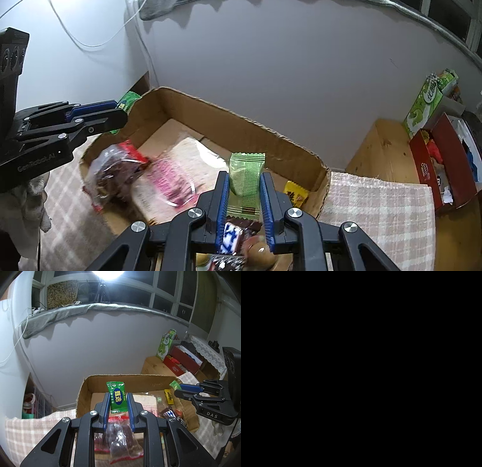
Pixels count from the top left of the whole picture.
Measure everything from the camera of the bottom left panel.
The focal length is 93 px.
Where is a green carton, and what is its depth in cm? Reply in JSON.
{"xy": [166, 344], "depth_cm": 74.9}
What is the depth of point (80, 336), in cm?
46.3
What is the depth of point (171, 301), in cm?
124.5
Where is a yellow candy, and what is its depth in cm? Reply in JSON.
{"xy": [168, 398], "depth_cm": 23.3}
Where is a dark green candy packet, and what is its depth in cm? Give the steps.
Position in the image: (117, 397)
Edges: (115, 381), (119, 412)
Apparent span = √((119 − 115)² + (412 − 381)²) = 31 px
Physical span ≈ 4.4 cm
Depth = focal length × physical span / apparent span = 93 × 4.4 / 31 = 13.2 cm
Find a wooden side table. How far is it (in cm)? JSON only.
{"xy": [152, 367], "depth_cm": 78.6}
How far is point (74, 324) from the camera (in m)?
0.403
